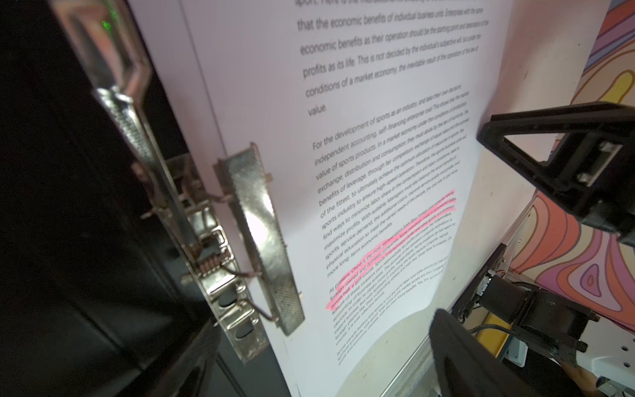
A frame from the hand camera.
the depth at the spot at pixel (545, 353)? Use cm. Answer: 37.9cm
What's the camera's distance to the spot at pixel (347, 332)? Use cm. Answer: 18.0cm
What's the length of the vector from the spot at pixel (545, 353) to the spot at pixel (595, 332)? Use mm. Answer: 77mm
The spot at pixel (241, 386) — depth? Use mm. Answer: 127mm
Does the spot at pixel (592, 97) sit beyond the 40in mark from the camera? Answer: no
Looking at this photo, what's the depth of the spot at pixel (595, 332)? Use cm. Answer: 33.2cm
